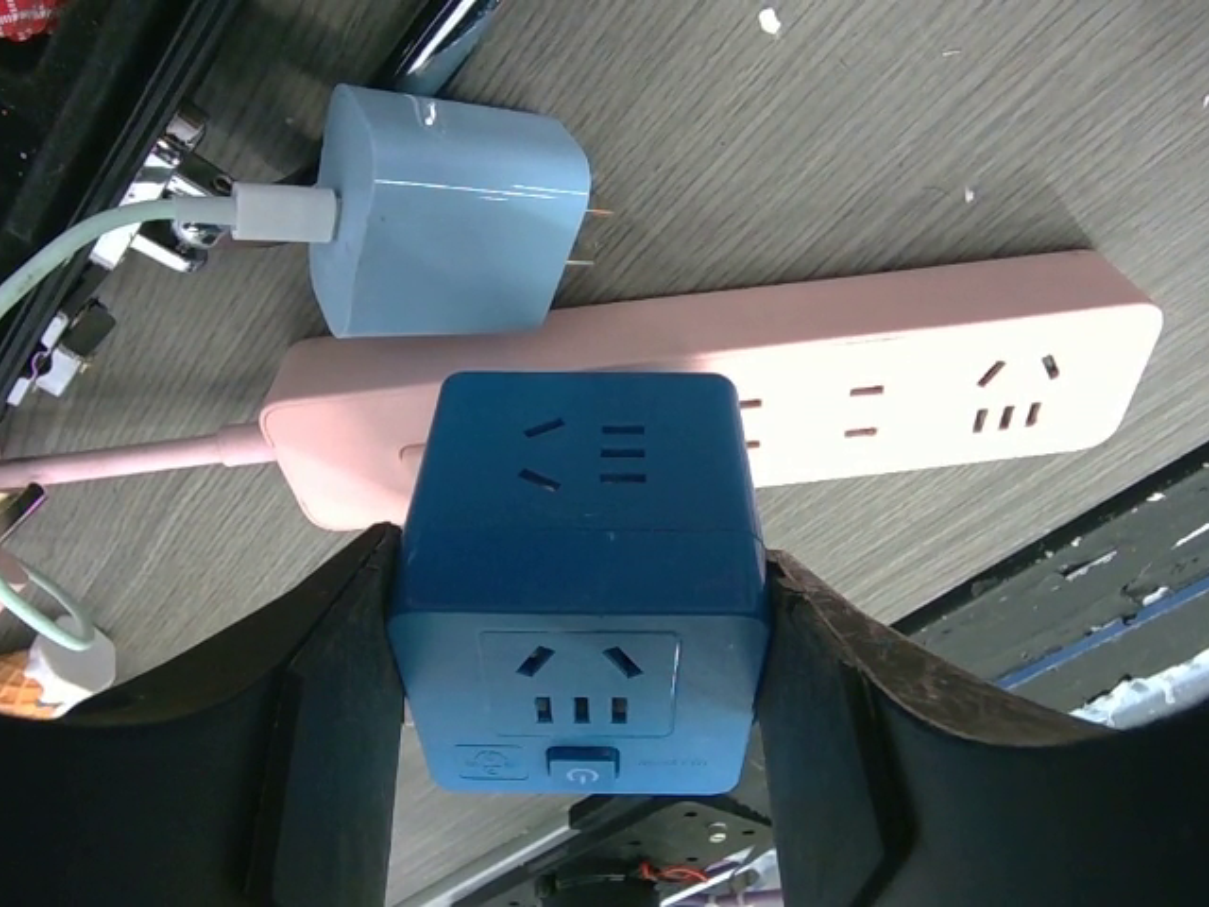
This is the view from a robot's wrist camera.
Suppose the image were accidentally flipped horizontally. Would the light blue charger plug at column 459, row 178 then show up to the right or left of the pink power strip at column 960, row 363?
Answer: right
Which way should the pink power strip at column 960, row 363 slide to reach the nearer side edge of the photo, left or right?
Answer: right
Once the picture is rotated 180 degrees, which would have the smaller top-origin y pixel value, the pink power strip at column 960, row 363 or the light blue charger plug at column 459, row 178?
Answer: the pink power strip
